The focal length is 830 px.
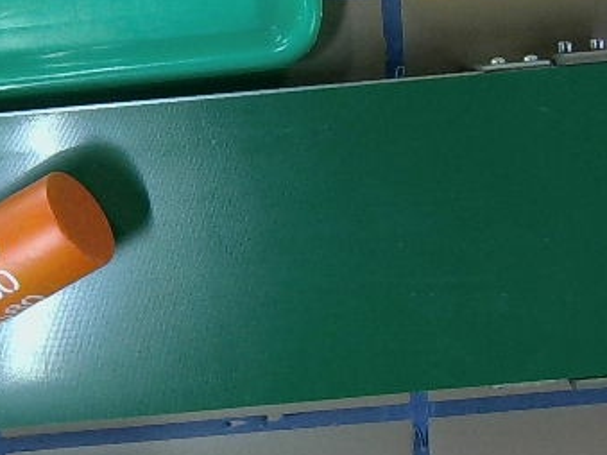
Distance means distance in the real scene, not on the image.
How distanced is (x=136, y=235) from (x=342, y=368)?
0.11 metres

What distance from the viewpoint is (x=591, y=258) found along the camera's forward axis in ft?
1.24

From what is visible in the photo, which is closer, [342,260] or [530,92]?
[530,92]

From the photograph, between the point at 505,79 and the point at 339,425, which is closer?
the point at 505,79

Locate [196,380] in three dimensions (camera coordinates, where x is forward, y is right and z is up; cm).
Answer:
(40.8, -5.1, -7.3)

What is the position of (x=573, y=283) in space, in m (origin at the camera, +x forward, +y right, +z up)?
(0.380, 0.126, -0.027)

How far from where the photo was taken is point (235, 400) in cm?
40.8

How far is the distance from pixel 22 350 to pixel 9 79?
0.437 ft

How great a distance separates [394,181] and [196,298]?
10.8 centimetres

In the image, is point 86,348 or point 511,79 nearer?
point 511,79

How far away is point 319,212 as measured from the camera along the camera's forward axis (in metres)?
0.38

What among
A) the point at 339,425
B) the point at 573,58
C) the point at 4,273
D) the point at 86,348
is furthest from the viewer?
the point at 339,425

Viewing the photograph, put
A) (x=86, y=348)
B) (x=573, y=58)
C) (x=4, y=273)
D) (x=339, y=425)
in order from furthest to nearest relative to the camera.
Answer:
(x=339, y=425), (x=86, y=348), (x=4, y=273), (x=573, y=58)

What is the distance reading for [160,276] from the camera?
0.40 meters

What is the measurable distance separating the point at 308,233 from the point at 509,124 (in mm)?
104

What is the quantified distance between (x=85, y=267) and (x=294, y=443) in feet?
0.58

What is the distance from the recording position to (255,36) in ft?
1.40

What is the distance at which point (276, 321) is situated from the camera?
0.40 metres

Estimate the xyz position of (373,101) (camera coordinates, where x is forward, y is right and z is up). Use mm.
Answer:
(370, 31, 56)

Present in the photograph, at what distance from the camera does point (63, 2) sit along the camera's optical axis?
440 millimetres

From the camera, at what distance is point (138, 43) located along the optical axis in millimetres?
441

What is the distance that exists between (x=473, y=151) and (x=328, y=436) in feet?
0.66

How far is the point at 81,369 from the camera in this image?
413 mm
